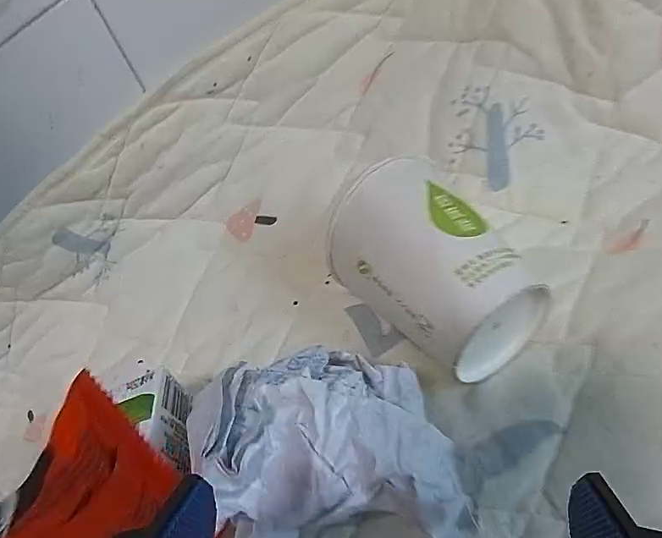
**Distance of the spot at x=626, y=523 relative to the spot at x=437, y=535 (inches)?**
Estimated: 4.0 in.

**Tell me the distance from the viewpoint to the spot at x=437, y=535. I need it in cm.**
Estimated at 16.6 cm.

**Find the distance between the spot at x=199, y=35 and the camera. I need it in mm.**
306 mm from the camera.

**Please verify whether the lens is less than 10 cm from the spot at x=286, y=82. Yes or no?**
no

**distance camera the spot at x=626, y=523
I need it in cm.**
Maybe 7.7 cm.

